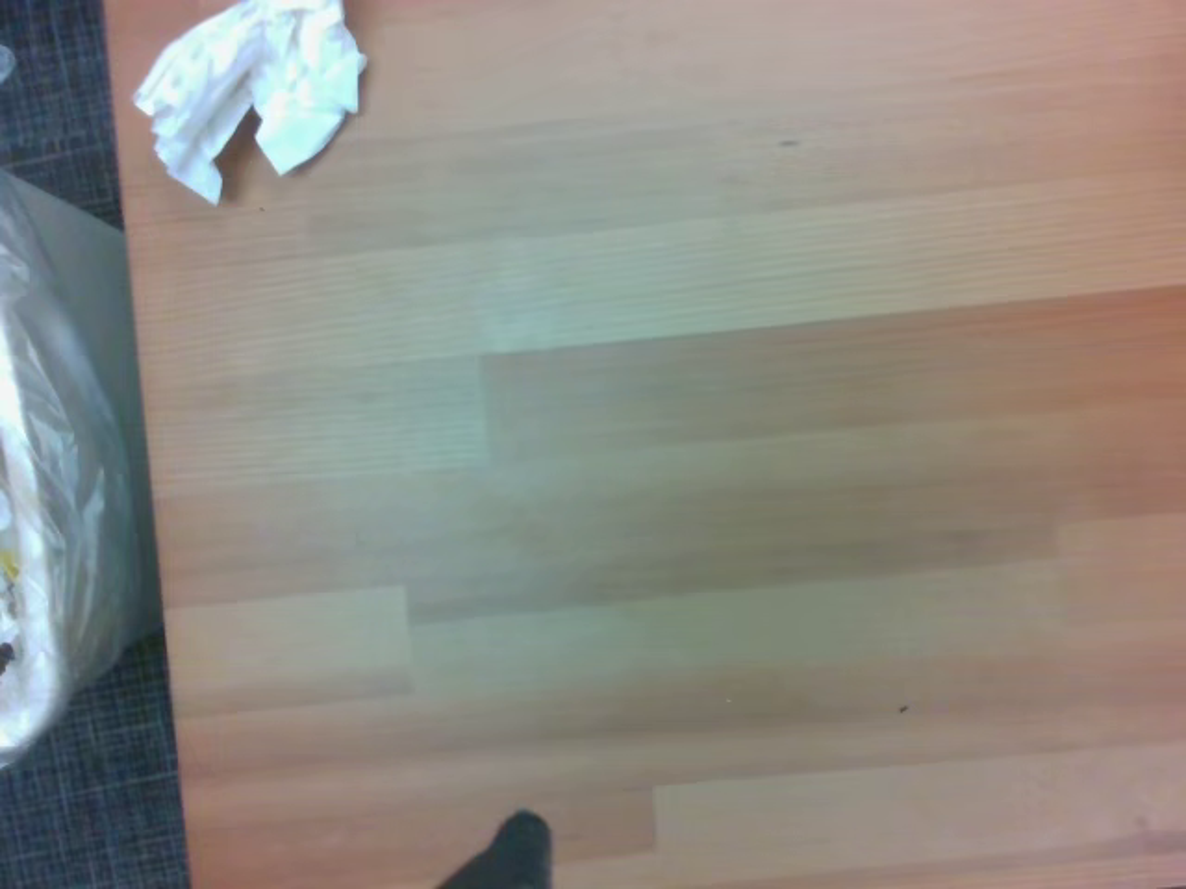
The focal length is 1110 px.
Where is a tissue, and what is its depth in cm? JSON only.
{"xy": [282, 56], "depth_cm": 46.2}
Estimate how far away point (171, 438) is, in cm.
47.5
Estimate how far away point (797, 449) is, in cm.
47.3
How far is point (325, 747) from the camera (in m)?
0.475
